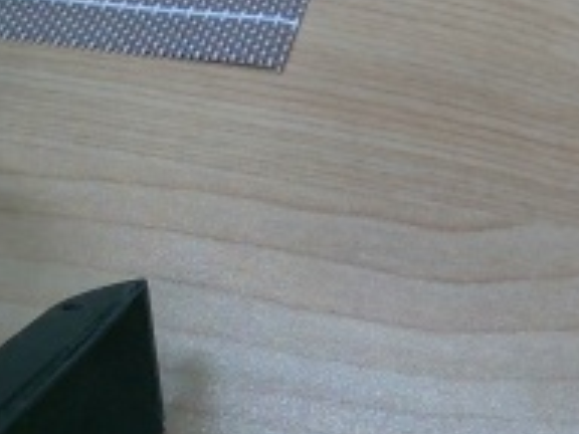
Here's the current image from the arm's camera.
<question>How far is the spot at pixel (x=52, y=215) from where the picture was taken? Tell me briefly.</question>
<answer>In this image, the depth of the spot at pixel (x=52, y=215) is roughly 12.6 cm.</answer>
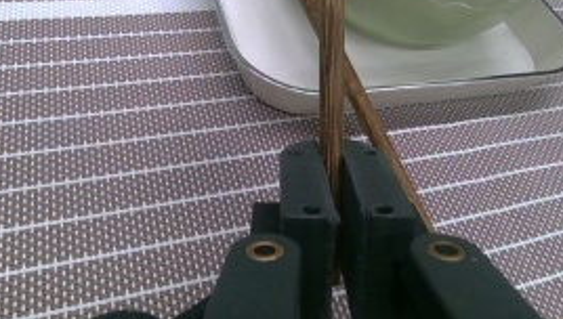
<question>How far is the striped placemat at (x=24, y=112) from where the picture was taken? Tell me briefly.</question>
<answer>In this image, the depth of the striped placemat at (x=24, y=112) is roughly 14.9 cm.</answer>
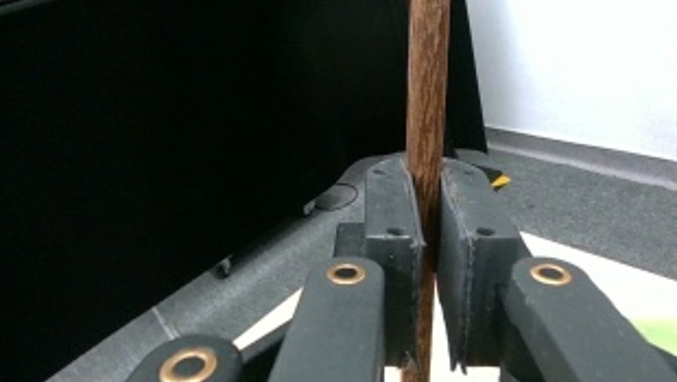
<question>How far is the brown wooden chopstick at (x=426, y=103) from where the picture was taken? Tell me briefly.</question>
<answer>In this image, the depth of the brown wooden chopstick at (x=426, y=103) is roughly 9.1 cm.</answer>
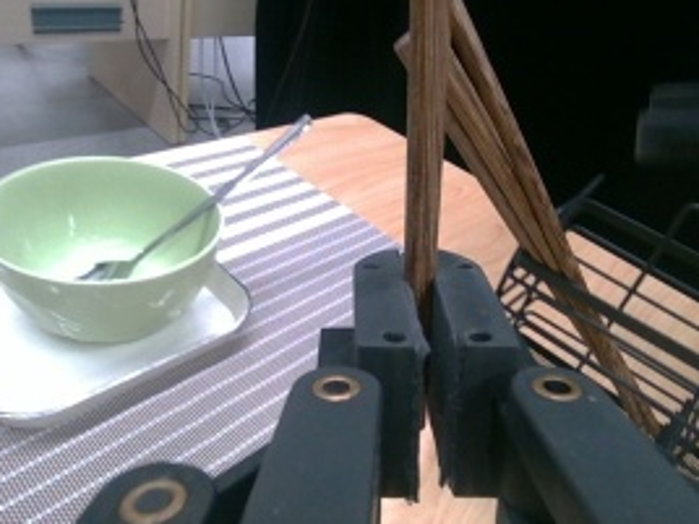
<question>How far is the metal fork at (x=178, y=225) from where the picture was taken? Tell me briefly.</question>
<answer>In this image, the depth of the metal fork at (x=178, y=225) is roughly 32.9 cm.</answer>
